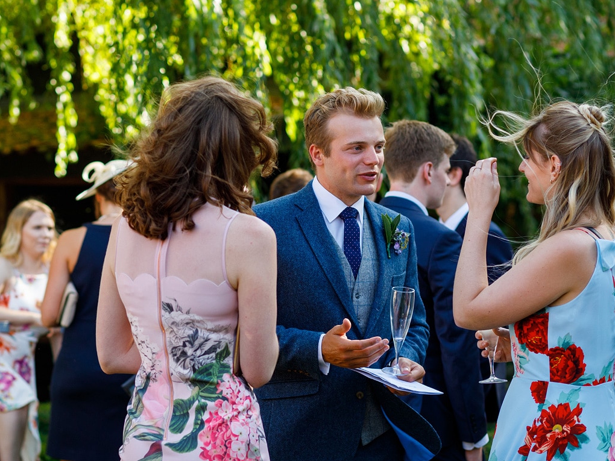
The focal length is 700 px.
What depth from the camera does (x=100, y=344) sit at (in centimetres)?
228

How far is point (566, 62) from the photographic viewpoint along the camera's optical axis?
839cm

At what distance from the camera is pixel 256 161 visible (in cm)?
222

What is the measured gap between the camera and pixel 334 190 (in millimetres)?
2984

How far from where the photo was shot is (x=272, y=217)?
9.53 ft

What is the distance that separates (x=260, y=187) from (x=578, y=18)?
11.5 ft

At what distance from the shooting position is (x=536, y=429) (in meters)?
2.29

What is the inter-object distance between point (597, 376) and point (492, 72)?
17.6 ft

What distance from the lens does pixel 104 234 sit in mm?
4518

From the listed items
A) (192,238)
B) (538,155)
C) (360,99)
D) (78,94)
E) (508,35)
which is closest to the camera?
(192,238)

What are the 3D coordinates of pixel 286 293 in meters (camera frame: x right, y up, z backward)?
(-0.08, -0.25, -2.78)

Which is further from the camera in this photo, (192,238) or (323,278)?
(323,278)

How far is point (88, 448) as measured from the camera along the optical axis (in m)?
4.44

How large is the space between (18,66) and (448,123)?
16.6 ft

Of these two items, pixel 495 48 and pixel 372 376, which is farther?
pixel 495 48

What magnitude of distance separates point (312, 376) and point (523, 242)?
939 millimetres

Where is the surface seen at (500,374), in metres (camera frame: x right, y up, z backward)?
(1.22, -0.91, -4.44)

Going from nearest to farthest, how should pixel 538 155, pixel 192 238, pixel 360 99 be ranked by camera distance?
1. pixel 192 238
2. pixel 538 155
3. pixel 360 99

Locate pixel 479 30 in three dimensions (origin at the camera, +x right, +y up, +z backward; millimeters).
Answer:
(1745, 2036, -7159)

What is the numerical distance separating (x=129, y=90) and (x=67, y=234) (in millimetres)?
1630

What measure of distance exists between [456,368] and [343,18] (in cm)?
359

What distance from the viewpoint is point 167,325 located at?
206cm

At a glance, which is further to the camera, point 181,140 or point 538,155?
point 538,155
